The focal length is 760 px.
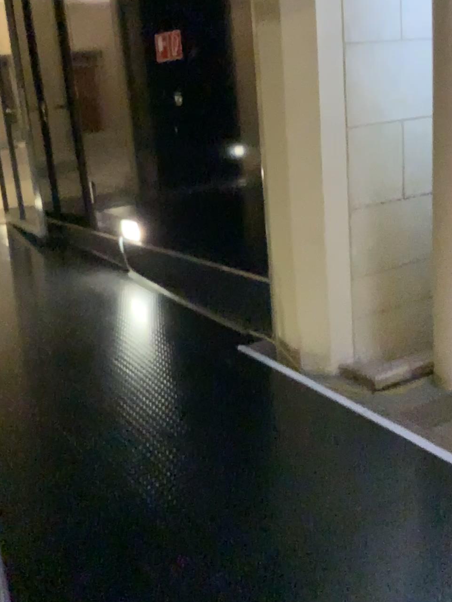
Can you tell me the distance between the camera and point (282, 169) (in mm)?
3719

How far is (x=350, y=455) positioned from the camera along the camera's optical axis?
2943 millimetres

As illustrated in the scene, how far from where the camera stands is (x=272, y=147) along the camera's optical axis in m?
3.71

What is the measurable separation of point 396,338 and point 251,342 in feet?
2.61

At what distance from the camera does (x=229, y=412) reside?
3.33 metres

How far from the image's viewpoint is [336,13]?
139 inches

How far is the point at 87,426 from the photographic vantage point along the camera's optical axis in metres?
3.28

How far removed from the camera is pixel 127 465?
2.94m

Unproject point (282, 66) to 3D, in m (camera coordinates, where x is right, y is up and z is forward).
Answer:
(0.27, 1.11, 3.56)

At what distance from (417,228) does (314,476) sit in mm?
1809

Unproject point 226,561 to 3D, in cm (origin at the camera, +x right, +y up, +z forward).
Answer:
(0, -82, 238)

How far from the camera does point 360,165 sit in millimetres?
3796

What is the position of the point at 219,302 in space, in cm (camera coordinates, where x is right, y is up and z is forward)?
(-4, -1, 432)

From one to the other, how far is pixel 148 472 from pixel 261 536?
1.94ft

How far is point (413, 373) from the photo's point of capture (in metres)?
3.92
